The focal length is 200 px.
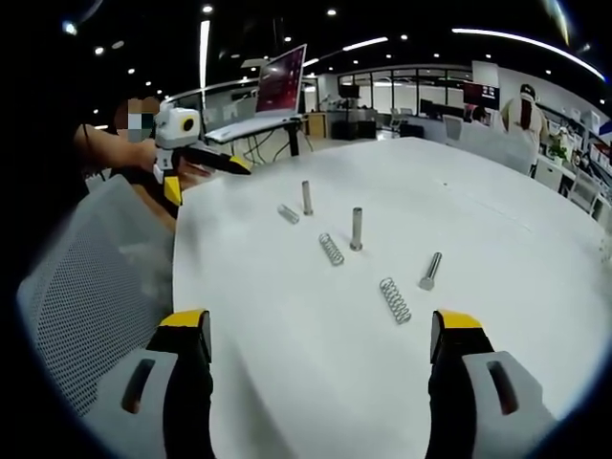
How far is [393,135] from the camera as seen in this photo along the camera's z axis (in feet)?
15.075

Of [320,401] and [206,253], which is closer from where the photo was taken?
[320,401]

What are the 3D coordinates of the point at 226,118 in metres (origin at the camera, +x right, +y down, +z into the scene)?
(-2.423, -3.006, 4.683)

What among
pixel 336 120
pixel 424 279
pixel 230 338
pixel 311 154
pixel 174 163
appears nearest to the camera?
pixel 230 338

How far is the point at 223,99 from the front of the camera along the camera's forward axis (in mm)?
4470

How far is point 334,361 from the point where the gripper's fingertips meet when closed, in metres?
0.057

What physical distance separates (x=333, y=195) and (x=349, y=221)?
103 mm

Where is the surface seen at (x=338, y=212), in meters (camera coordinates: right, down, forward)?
(0.044, -0.024, 0.350)

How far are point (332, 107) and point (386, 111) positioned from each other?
1.735 metres

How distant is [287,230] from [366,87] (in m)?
6.755

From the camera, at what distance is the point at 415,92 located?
14.418 ft

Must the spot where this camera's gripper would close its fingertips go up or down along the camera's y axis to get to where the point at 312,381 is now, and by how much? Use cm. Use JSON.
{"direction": "down", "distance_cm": 6.4}

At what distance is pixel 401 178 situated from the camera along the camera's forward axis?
466 mm

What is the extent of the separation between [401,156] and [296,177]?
0.390 meters

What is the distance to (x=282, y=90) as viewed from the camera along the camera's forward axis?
0.564 meters

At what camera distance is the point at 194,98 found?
4.149m

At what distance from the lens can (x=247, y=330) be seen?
6.87 inches

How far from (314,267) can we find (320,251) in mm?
29

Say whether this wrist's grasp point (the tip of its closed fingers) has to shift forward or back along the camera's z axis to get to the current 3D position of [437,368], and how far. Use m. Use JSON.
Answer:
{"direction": "back", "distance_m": 0.067}

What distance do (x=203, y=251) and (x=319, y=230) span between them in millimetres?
188

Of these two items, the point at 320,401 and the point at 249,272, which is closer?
the point at 320,401

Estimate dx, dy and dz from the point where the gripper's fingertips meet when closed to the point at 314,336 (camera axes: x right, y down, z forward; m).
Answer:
(-0.004, 0.039, 0.042)

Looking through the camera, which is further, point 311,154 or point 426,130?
point 426,130

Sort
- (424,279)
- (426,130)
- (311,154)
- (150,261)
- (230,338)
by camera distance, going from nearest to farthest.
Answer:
(230,338) < (424,279) < (150,261) < (311,154) < (426,130)

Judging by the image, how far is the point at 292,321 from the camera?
183 millimetres

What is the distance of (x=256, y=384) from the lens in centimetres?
12.7

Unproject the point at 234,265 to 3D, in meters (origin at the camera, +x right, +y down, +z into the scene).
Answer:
(-0.107, 0.053, 0.258)
